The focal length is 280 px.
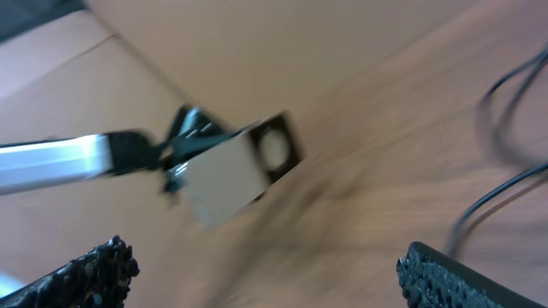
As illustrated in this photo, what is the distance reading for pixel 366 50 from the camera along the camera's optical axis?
616 mm

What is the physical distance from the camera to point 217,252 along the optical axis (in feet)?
2.027

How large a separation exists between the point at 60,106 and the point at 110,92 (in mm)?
163

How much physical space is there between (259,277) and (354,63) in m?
0.507

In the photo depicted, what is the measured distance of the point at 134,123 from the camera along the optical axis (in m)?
1.027

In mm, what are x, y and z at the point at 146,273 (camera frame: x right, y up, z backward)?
(-408, -395, -902)

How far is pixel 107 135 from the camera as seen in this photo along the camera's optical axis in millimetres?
376

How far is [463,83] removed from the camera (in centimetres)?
35.7

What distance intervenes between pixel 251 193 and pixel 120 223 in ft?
2.590

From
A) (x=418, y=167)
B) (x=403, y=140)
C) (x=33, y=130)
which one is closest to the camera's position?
(x=418, y=167)

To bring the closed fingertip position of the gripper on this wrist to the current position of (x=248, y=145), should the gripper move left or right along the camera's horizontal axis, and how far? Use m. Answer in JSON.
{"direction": "left", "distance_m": 0.025}

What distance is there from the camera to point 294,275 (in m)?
0.369

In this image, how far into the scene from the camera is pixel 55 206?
32.80 inches

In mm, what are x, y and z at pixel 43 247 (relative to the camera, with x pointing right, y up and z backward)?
(-659, -275, -794)

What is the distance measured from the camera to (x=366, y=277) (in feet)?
0.929

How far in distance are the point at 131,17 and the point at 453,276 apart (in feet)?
3.545

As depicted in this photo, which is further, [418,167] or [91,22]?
[91,22]

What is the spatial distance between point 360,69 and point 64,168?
0.603 metres

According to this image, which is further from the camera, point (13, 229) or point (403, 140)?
point (13, 229)

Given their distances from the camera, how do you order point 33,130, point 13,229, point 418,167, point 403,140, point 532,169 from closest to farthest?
1. point 532,169
2. point 418,167
3. point 403,140
4. point 13,229
5. point 33,130

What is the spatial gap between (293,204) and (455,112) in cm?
28.4

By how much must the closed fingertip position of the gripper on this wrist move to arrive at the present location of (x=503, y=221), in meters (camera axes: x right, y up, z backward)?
(0.184, -0.020, -0.124)

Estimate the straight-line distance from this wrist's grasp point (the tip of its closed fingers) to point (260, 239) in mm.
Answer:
431

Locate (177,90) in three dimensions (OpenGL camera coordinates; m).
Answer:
(-0.371, 0.246, -1.094)

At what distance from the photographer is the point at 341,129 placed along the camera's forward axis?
0.544 metres

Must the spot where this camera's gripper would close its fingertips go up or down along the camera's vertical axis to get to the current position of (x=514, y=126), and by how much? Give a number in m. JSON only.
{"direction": "up", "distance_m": 0.060}

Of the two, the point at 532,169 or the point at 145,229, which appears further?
the point at 145,229
